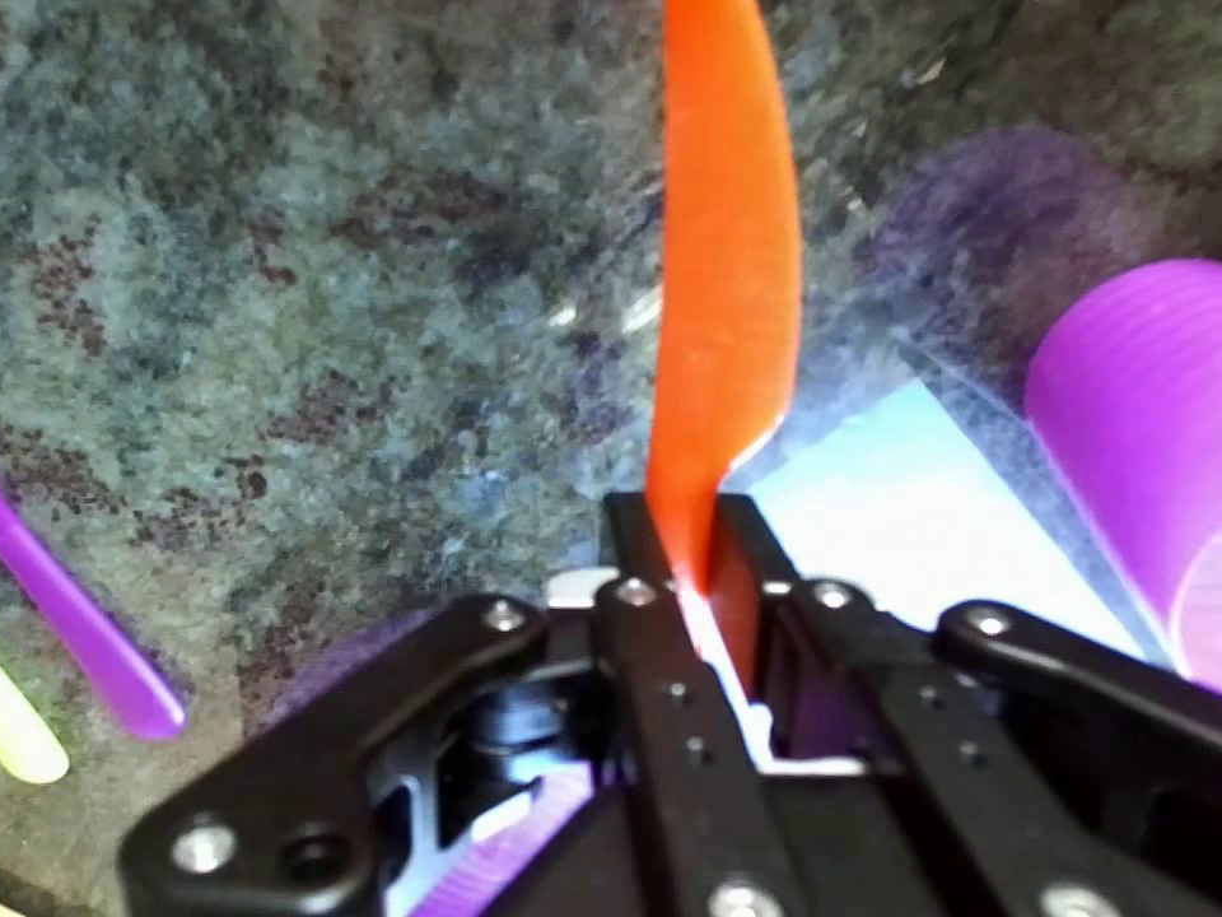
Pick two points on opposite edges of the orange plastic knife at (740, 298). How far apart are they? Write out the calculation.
Real size: about 2.3 cm
Edge pixels: (660, 296), (800, 301)
Size in the image = sqrt((800 - 660)^2 + (301 - 296)^2) = 140 px
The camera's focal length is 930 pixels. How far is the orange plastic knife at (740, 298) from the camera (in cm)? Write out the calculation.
Distance = focal length * real size / size in the image = 930 * 2.3 / 140 = 15.3 cm
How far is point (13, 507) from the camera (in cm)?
26.0
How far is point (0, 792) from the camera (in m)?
0.327
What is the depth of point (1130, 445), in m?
0.187
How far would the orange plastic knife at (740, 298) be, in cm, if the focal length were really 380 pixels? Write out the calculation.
Distance = focal length * real size / size in the image = 380 * 2.3 / 140 = 6.2 cm
